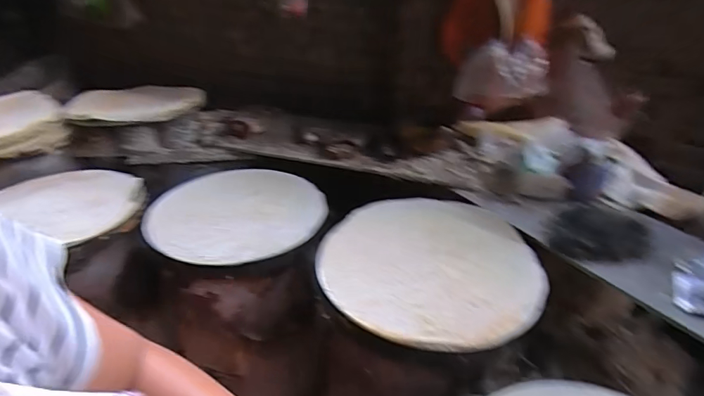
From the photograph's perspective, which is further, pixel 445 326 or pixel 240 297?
pixel 240 297

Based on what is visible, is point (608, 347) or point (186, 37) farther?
point (186, 37)

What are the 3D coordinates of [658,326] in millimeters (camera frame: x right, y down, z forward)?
(599, 251, 836)

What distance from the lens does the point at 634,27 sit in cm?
117.9

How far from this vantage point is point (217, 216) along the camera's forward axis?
850 millimetres

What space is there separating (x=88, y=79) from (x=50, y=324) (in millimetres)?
1959

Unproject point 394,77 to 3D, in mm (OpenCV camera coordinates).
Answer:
(142, -403, 1408)

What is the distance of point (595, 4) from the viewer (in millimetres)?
1168

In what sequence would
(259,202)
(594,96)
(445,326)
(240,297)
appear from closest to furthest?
(445,326), (240,297), (259,202), (594,96)

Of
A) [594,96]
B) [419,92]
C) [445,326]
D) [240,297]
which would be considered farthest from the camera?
[419,92]

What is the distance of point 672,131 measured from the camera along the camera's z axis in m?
1.167

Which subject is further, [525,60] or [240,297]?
[525,60]

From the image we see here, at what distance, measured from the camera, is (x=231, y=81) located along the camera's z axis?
1675mm

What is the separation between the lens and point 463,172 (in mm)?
1002

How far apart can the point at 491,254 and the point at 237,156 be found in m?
0.741

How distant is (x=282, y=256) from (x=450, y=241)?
0.312 m

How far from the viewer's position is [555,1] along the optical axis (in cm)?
117.1

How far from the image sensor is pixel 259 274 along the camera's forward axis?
2.534 ft

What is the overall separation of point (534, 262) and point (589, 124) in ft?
2.204

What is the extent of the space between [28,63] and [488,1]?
190.2 cm

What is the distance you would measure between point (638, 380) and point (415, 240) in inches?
18.38

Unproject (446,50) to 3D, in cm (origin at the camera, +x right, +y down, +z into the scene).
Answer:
(28.8, -45.5, 130.3)

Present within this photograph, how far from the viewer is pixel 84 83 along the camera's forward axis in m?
1.806
